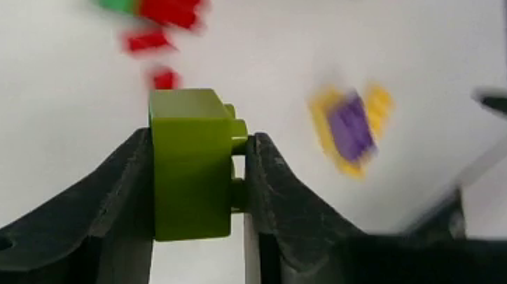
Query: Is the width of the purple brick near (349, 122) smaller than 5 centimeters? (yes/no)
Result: Yes.
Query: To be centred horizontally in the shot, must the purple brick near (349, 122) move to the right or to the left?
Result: Left.
